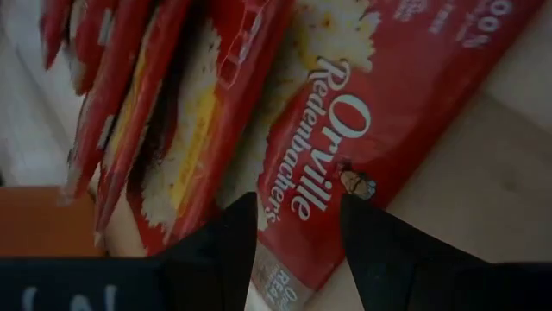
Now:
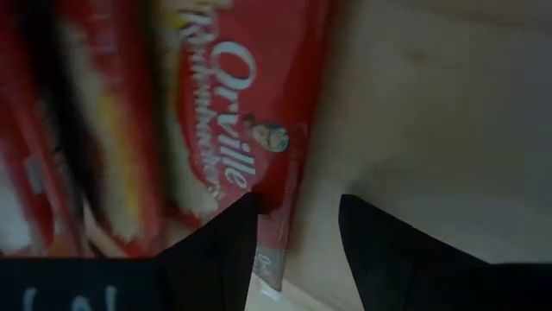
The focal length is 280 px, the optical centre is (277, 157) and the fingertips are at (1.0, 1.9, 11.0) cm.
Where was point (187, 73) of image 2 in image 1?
[302, 106]
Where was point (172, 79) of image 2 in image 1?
[280, 105]
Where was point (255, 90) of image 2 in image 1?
[360, 143]
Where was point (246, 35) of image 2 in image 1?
[371, 98]
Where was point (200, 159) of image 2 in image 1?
[273, 179]
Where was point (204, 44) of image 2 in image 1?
[328, 90]
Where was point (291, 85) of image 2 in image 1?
[396, 152]
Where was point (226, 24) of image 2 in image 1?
[356, 82]
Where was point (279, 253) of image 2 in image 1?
[309, 294]
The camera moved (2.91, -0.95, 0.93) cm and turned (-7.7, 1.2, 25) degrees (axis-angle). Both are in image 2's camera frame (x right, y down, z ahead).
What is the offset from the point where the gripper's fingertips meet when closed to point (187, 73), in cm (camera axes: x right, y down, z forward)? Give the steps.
Same point in image 1: (302, 106)
Lens distortion: small
Corrected for the turn = (302, 106) rotated by (7.7, -1.2, -25) degrees = (264, 62)
Shift in x = 264 - 187 = 77 px
Pixels from centre = 264 - 277 = -13 px
Depth = (focal length * move right - pixels from centre * move ahead) / shift = (280 * 2.91 - (-13) * 0.93) / 77 = (814.8 - (-12.09)) / 77 = 826.89 / 77 = 10.7 cm
Right of the camera = (x - centre x) * depth / focal length = (187 - 277) * 10.7 / 280 = -3.4 cm
Down from the camera = (y - centre y) * depth / focal length = (73 - 157) * 10.7 / 280 = -3.2 cm
From the fingertips = (right, down, depth) - fingertips = (-3.4, -3.2, 10.7) - (1.0, 1.9, 11.0) = (-4.4, -5.1, -0.3) cm
Between the fingers? no
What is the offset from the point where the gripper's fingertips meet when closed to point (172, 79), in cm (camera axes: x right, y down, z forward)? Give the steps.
Same point in image 1: (280, 105)
Lens distortion: small
Corrected for the turn = (280, 105) rotated by (7.7, -1.2, -25) degrees = (243, 71)
Shift in x = 243 - 172 = 71 px
Pixels from centre = 243 - 277 = -34 px
Depth = (focal length * move right - pixels from centre * move ahead) / shift = (280 * 2.91 - (-34) * 0.93) / 71 = (814.8 - (-31.62)) / 71 = 846.42 / 71 = 11.9 cm
Right of the camera = (x - centre x) * depth / focal length = (172 - 277) * 11.9 / 280 = -4.5 cm
Down from the camera = (y - centre y) * depth / focal length = (79 - 157) * 11.9 / 280 = -3.3 cm
From the fingertips = (right, down, depth) - fingertips = (-4.5, -3.3, 11.9) - (1.0, 1.9, 11.0) = (-5.5, -5.2, 0.9) cm
Between the fingers? no
